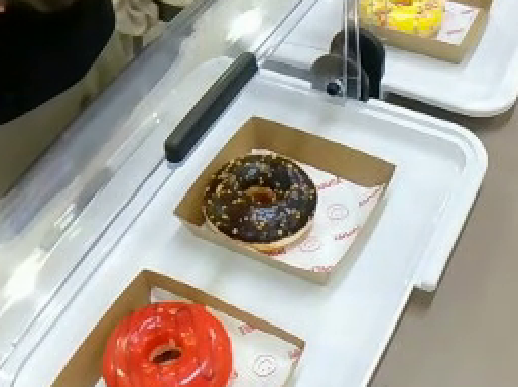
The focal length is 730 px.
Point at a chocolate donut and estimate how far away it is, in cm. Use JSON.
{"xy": [259, 200], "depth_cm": 58.9}
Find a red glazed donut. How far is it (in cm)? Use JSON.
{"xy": [166, 365], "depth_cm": 48.8}
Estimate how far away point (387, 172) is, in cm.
61.7
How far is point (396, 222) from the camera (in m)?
0.602
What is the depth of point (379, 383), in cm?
52.0
